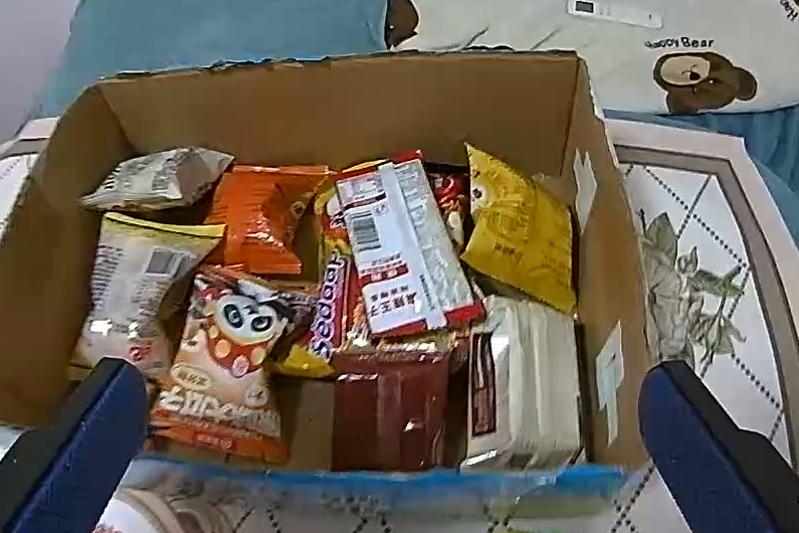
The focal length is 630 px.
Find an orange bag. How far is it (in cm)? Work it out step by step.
Location: (263, 202)
Endpoints: (213, 198), (298, 222)
Apparent size = √((298 - 213)² + (222 - 198)²) = 88 px
Real size ≈ 5.9 cm
Distance from the camera = focal length · real size / apparent size = 630 · 5.9 / 88 = 42.2 cm
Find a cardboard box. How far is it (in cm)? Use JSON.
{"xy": [526, 108], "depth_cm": 38.7}
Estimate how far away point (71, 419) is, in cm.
8.5
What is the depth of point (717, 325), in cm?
33.9
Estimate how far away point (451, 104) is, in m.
0.389
